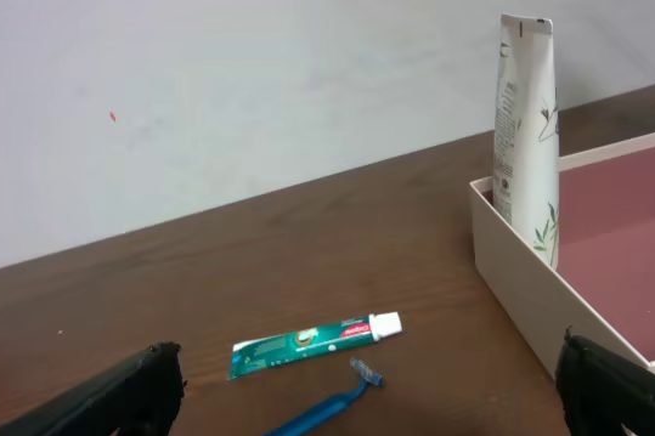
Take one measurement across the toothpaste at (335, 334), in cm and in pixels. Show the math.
Real size: about 14.5 cm
Edge pixels: (231, 361), (400, 318)
Size in pixels = sqrt((400 - 231)^2 + (361 - 318)^2) = 174 px
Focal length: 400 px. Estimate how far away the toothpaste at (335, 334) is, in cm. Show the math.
Depth = focal length * real size / size in pixels = 400 * 14.5 / 174 = 33.3 cm
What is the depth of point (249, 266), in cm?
45.2
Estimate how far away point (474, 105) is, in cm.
61.8
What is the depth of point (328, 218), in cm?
50.8
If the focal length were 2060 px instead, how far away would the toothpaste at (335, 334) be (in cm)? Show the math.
Depth = focal length * real size / size in pixels = 2060 * 14.5 / 174 = 171.7 cm
